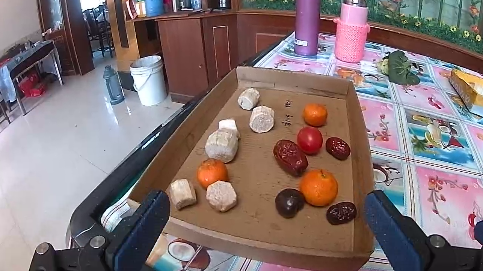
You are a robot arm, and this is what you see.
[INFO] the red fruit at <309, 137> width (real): 2.9 cm
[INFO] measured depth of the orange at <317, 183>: 19.7 cm
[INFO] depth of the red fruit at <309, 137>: 25.6 cm
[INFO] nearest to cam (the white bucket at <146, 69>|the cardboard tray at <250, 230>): the cardboard tray
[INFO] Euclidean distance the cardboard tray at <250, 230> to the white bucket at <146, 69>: 182.7 cm
